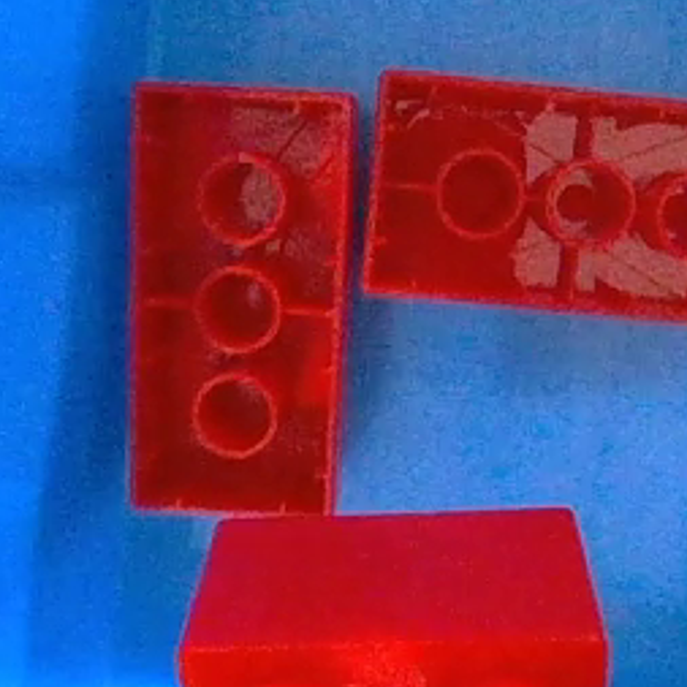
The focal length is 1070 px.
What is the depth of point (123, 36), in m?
0.157
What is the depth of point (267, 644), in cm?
7.7
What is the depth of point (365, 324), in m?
0.181
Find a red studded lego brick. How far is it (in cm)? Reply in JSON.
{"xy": [520, 194], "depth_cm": 15.4}
